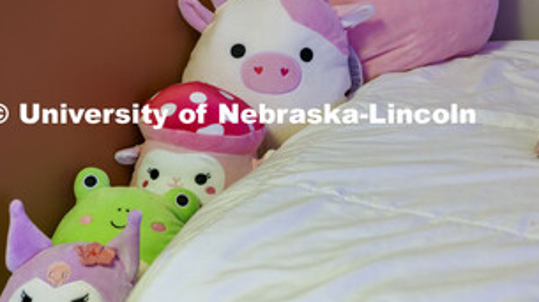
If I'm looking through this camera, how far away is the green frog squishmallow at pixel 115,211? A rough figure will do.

Roughly 1.13 m.

